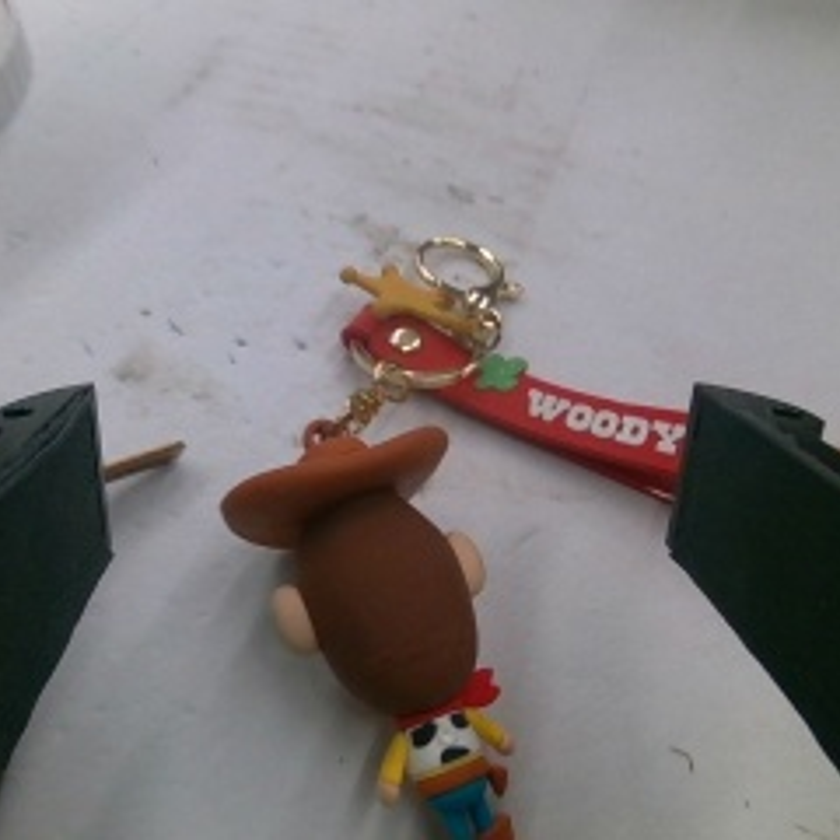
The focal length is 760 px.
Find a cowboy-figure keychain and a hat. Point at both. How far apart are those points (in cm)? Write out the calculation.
Cowboy-figure keychain: pixel (369, 610), depth ≈ 11.4 cm
Hat: pixel (344, 467), depth ≈ 12.2 cm
Difference in the image plane ≈ 2.1 cm
Depth difference = 12.2 - 11.4 = 0.8 cm
Straight-line distance = √(difference in the image plane² + depth difference²) = √(2.1² + 0.8²) = 2.2 cm
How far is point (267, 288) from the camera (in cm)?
19.1
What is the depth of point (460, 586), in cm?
11.9
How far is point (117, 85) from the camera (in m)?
0.248
